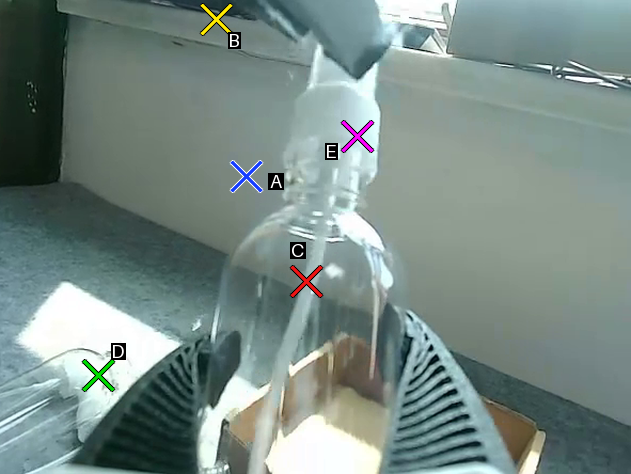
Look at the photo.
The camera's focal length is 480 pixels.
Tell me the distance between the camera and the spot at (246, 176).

568 millimetres

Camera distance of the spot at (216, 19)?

503 millimetres

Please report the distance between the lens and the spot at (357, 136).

134 millimetres

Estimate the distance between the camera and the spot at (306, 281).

124 millimetres

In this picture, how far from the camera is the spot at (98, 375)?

329 millimetres

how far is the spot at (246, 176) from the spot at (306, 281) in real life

459 millimetres

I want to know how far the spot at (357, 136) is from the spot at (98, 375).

279 millimetres

